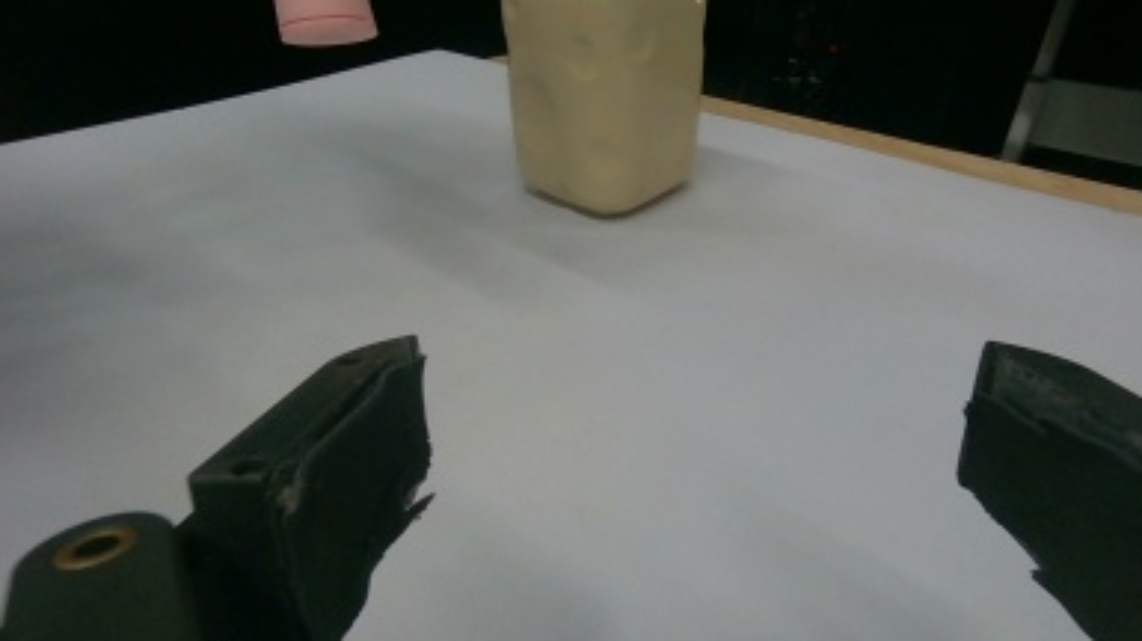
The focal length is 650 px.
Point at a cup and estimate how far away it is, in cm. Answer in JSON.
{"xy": [603, 37], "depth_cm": 28.7}
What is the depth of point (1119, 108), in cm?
133.9
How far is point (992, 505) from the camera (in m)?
0.09
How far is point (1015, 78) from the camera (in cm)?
145.0
